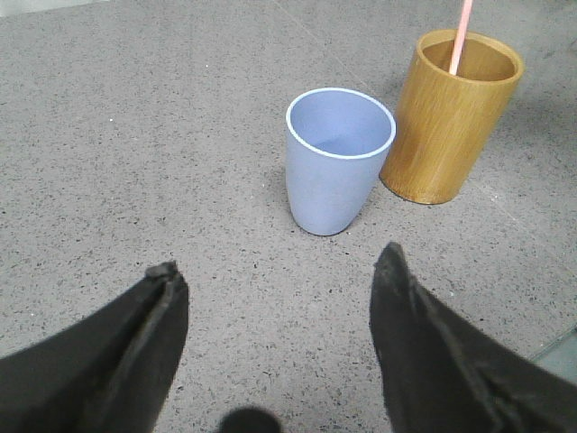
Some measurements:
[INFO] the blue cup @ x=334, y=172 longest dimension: 114 mm
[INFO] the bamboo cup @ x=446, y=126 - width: 76 mm
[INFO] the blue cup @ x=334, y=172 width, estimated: 71 mm
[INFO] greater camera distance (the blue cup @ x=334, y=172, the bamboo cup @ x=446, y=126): the bamboo cup
